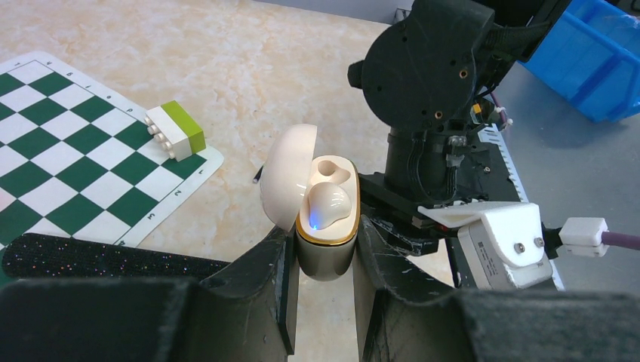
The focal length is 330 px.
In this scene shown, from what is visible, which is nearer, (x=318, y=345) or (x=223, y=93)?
(x=318, y=345)

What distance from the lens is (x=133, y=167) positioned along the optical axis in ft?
1.22

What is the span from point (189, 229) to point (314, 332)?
165 millimetres

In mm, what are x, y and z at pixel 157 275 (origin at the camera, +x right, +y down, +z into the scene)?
(-140, 79, 271)

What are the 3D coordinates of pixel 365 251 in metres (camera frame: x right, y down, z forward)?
(0.012, 0.022, 0.100)

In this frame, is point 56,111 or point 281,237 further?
point 56,111

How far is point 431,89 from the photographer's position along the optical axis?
0.538 ft

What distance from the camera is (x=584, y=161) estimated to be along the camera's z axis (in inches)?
20.07

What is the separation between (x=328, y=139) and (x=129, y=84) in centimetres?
28.7

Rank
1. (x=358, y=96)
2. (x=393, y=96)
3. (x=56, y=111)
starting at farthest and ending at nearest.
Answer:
1. (x=358, y=96)
2. (x=56, y=111)
3. (x=393, y=96)

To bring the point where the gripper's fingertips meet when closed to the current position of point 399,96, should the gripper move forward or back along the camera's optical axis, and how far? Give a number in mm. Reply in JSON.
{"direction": "forward", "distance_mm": 22}

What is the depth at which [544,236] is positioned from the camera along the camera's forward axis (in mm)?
194

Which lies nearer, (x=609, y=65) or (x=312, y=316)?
(x=312, y=316)

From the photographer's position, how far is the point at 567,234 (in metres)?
0.18

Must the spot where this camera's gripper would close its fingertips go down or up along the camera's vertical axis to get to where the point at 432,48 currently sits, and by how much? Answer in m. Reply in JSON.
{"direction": "up", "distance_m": 0.084}

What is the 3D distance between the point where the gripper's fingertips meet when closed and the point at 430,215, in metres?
0.10

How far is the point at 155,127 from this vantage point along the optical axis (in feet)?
1.24

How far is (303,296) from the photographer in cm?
32.0

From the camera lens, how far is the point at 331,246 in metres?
0.11

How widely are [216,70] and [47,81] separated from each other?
218mm

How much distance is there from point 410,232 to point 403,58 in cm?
12.3

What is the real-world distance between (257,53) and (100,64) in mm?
228

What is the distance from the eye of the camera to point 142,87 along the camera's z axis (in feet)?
1.48

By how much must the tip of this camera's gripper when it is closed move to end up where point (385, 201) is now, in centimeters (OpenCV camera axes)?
(4.6, -0.4, 9.9)

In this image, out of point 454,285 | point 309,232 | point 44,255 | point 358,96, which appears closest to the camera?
point 309,232

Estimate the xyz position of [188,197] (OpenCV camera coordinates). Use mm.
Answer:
(-152, 19, 362)

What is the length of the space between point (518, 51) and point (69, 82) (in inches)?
20.46
